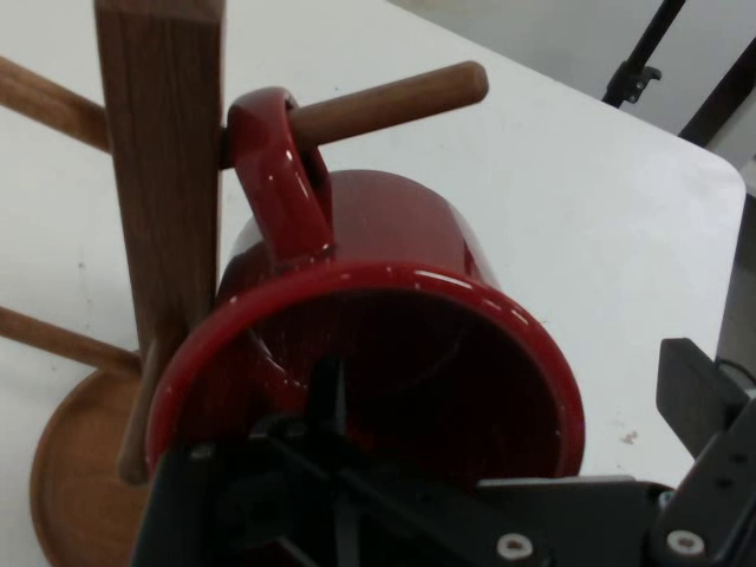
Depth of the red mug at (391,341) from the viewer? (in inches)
9.8 inches.
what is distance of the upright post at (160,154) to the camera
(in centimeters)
15.0 centimeters.
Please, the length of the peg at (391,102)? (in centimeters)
4.3 centimeters.
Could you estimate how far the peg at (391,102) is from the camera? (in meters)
0.151 meters.
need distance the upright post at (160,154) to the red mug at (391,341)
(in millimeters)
121 millimeters.
